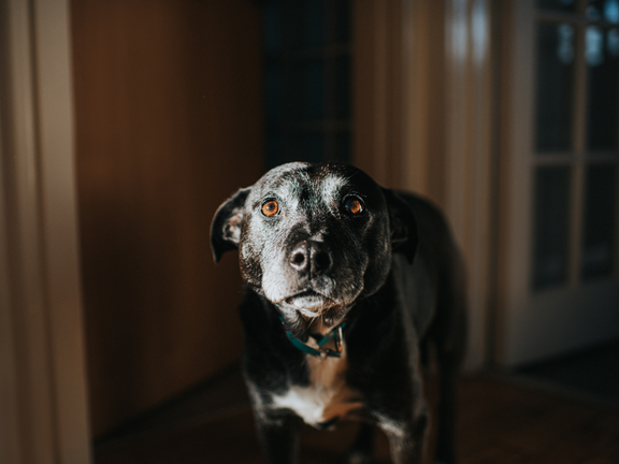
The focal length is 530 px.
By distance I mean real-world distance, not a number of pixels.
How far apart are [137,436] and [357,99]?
121cm

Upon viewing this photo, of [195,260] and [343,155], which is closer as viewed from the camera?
[195,260]

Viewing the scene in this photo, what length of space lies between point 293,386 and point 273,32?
1452mm

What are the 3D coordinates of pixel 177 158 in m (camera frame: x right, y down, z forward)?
(-0.39, -0.22, 1.54)

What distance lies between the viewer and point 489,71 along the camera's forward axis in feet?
5.83

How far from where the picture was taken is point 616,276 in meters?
2.15

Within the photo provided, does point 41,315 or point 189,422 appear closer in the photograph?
point 41,315

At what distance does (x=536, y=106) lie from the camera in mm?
1856

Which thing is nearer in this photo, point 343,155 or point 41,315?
point 41,315

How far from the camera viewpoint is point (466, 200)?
1804mm

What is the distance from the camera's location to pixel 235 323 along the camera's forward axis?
5.83 ft

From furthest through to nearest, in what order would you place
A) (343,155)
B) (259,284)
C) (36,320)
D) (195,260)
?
(343,155) > (195,260) > (36,320) > (259,284)

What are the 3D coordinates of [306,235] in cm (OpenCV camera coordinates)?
(0, 0, 67)

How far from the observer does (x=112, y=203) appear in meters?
1.36

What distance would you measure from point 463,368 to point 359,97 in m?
0.99

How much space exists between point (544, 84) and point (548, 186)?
15.3 inches

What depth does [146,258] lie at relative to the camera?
4.84ft

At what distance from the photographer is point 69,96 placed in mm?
1024

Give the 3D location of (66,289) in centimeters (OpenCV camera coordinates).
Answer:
(-50, 12, 105)

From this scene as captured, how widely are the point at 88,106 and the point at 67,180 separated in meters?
0.33

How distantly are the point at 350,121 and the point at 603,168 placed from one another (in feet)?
3.46

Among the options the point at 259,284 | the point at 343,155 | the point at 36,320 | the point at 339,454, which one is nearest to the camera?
the point at 259,284

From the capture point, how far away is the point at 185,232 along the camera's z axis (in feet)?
5.21
